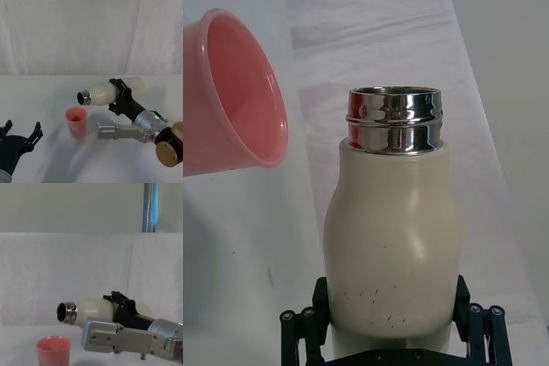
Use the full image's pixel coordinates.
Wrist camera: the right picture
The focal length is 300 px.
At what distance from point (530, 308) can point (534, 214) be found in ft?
1.028

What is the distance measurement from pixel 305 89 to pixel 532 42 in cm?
58.1

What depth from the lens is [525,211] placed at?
2.280 ft

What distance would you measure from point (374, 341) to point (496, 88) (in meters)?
0.772

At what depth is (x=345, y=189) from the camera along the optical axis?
0.428 ft

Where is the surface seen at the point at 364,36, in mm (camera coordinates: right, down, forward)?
(-2, -286, 588)

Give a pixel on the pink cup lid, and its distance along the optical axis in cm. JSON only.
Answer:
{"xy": [208, 99], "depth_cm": 10.4}

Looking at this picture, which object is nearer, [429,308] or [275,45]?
[429,308]

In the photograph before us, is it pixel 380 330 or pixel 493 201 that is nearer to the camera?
pixel 380 330

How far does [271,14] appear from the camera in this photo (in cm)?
46.3

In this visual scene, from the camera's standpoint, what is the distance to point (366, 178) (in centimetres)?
12.2

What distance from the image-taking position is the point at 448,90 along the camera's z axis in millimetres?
537

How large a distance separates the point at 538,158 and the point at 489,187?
31.2 cm

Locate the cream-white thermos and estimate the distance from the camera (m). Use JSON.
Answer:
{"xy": [392, 246], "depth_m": 0.124}

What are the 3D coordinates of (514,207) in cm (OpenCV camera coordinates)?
(35.7, 5.9, 70.2)

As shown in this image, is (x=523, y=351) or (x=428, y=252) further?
(x=523, y=351)

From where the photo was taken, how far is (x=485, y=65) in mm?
778

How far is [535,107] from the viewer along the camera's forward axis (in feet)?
2.374

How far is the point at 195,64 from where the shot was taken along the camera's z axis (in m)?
0.103
